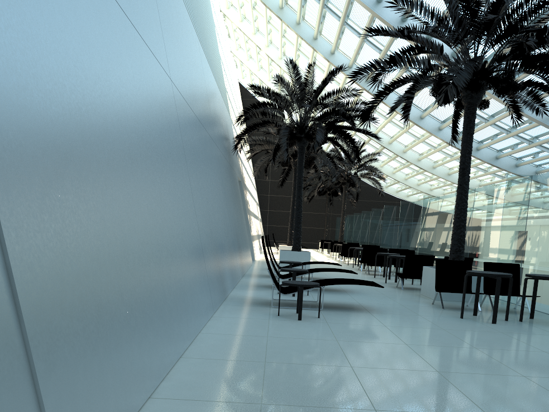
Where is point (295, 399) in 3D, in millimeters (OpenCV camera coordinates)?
(158, 1418, 3426)

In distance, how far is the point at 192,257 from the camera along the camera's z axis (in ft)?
20.0

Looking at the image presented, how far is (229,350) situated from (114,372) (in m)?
2.14

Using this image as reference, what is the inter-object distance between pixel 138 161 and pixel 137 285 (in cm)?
127

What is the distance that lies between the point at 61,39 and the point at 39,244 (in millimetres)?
1484

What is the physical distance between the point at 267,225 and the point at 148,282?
37102mm

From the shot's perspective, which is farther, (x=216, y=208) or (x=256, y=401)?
(x=216, y=208)

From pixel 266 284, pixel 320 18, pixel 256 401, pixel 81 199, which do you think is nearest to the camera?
pixel 81 199

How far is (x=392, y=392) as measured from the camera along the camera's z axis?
12.2ft

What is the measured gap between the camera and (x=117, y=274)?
3.21 m

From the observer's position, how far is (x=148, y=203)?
4.43 m

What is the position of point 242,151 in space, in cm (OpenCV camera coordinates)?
(-168, -281, 2661)

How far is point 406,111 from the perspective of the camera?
9.64 metres

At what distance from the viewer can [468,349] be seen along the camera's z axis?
5438 millimetres

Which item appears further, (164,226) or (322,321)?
(322,321)

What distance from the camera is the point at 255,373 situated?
159 inches

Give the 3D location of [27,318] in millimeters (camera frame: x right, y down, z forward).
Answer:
(-1037, 465, 1994)

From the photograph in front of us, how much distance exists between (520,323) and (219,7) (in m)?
25.7

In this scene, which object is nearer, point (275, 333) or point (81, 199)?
point (81, 199)

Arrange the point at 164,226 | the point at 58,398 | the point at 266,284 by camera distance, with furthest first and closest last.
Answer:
the point at 266,284
the point at 164,226
the point at 58,398

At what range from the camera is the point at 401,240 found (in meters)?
18.6

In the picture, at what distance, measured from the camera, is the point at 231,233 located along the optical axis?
11881 mm

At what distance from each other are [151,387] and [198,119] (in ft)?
22.0
